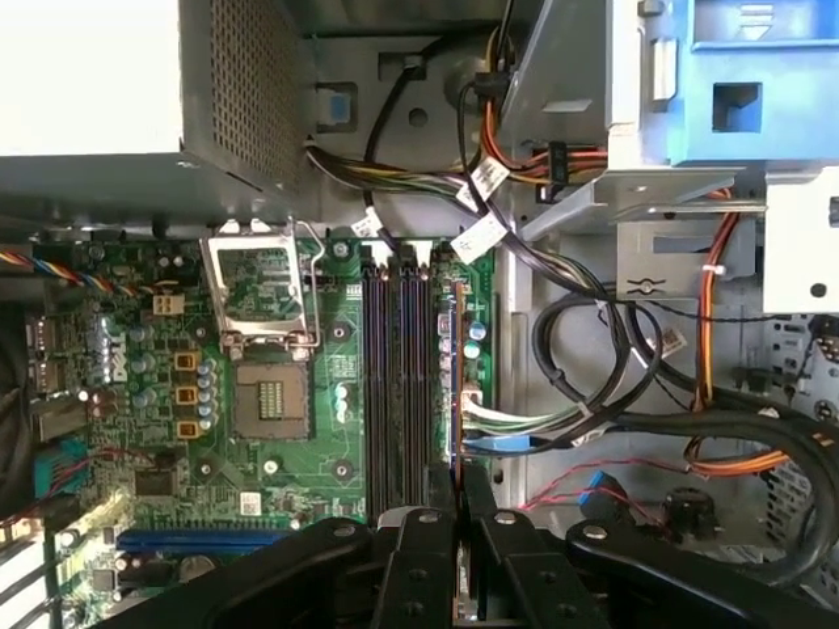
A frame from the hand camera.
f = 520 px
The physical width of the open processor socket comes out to 0.04m.
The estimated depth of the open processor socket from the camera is 0.28m.
